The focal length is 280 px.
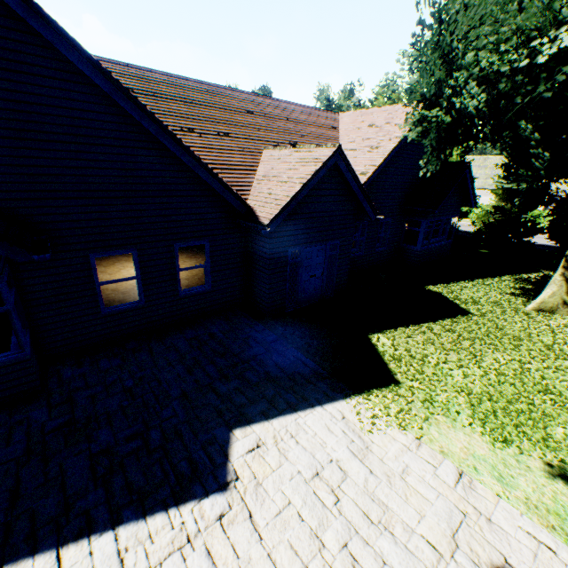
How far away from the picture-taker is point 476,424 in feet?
18.8

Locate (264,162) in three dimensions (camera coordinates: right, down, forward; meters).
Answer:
(-0.68, -4.34, 10.17)

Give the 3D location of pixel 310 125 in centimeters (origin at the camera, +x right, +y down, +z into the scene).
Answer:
(130, -787, 1412)

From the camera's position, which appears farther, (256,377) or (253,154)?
(253,154)

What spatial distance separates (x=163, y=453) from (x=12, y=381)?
3.54 metres

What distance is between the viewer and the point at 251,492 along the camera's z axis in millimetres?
4375

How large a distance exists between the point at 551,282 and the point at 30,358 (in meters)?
15.9

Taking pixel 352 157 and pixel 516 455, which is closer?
pixel 516 455

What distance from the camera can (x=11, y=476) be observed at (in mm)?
4438

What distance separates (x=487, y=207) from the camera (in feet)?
58.7

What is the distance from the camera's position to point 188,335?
835cm

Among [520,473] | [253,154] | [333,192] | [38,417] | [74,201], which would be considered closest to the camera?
[520,473]

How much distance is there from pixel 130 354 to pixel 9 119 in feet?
17.9

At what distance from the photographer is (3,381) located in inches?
219

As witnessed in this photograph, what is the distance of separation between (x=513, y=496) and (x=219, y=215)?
877 centimetres

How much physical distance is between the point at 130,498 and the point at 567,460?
7433 mm

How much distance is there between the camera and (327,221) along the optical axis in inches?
392

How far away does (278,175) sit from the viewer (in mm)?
9055

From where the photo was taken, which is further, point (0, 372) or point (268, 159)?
point (268, 159)

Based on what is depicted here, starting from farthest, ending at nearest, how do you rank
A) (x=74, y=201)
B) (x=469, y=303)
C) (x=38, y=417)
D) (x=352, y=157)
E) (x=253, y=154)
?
(x=352, y=157) → (x=469, y=303) → (x=253, y=154) → (x=74, y=201) → (x=38, y=417)

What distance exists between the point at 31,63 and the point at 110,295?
724 centimetres

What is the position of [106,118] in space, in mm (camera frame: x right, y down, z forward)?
(-3870, -3599, 6176)

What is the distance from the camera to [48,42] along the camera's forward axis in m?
5.10
